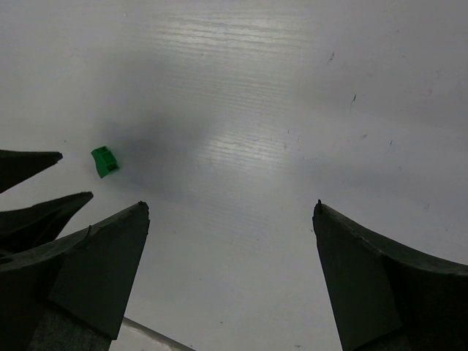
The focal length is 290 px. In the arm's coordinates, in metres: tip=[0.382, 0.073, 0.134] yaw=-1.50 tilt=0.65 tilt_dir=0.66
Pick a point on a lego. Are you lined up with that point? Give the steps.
Lego: pixel (104, 160)
Spot straight below the gripper: (289, 151)
Offset right in the image ~ -0.211 m
Offset up in the image ~ -0.029 m
Image right, in the arm's axes = (cos(yaw), sin(yaw)) = (cos(-1.50), sin(-1.50)) = (0.071, -0.997)
Image up, in the arm's axes = (-sin(yaw), cos(yaw)) = (0.997, 0.071)
Move = offset right * image right + offset up * image up = -0.211 * (0.071, -0.997) + (-0.029) * (0.997, 0.071) = (-0.044, 0.208) m
New position = tip + move = (0.382, 0.073) + (-0.044, 0.208) = (0.338, 0.281) m
Length of the move = sqrt((-0.044)**2 + 0.208**2) = 0.213 m
Lined up (within 0.02 m)? 0.213 >= 0.02, so no
